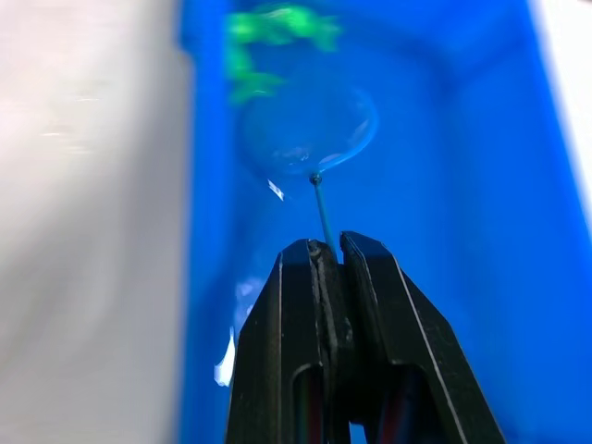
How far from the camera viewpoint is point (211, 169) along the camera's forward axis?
11.1cm

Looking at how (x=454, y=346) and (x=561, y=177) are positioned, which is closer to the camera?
(x=454, y=346)

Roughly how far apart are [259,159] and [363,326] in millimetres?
116

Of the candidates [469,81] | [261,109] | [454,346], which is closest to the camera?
[454,346]

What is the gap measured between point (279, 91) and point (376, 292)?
5.54 inches

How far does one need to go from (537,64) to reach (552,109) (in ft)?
0.096

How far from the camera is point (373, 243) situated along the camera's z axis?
0.255 ft

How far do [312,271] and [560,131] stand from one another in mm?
195

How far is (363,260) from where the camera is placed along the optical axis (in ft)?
0.233

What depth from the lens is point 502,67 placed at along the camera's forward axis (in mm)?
222

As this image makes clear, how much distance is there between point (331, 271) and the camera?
0.241 ft

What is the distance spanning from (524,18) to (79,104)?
24.9 cm

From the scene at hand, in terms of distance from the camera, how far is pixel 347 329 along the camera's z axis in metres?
0.062

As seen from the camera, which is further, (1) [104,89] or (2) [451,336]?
(1) [104,89]

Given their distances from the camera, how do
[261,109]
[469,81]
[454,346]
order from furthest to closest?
1. [469,81]
2. [261,109]
3. [454,346]

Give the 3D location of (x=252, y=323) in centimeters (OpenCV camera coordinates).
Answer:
(-0.7, 1.8, 6.1)

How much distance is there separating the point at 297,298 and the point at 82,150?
0.490 ft

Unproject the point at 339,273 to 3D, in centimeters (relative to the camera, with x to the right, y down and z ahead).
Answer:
(0.9, 1.1, 7.5)

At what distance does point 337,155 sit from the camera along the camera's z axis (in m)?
0.170

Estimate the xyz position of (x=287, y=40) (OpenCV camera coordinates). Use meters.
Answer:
(-0.005, -0.097, 0.195)

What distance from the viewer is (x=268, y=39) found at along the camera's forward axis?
7.48 inches

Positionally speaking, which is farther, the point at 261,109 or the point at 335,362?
the point at 261,109

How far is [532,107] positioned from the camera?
20.6 cm
